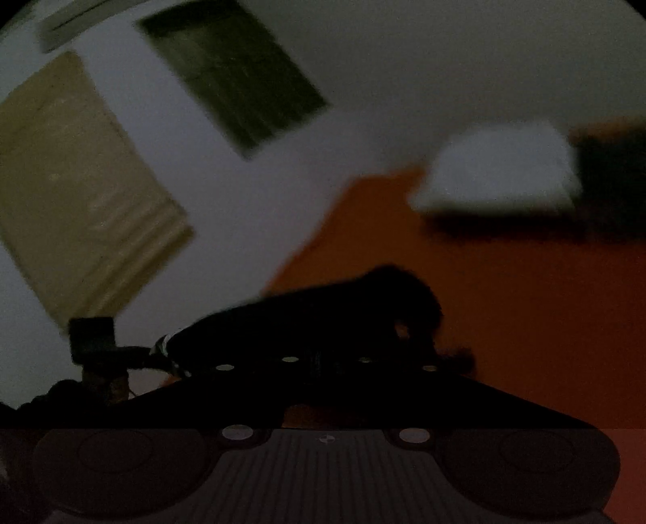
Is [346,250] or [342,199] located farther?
[342,199]

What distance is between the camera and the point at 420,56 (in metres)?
0.827

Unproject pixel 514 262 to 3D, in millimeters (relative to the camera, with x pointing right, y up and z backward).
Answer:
(312, 32, -436)

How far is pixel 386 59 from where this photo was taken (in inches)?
35.84

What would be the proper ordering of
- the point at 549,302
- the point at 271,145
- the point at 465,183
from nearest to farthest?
the point at 549,302
the point at 465,183
the point at 271,145

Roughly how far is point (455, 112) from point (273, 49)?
84.2cm

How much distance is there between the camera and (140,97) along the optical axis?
0.795m

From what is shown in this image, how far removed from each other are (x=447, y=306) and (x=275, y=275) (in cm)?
76.6

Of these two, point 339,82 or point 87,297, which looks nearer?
point 87,297

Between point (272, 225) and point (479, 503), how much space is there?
1.143m

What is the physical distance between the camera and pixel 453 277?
514 mm

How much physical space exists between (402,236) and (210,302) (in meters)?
0.700

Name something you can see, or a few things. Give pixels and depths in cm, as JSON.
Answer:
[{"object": "orange sheet", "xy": [525, 322], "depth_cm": 34.6}]

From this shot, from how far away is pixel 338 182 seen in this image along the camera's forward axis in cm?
127.4

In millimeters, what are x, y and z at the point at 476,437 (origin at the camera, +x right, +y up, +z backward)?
(32, -34, -53)

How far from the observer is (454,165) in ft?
1.953

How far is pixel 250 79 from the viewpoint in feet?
3.312

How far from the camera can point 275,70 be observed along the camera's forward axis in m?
1.058
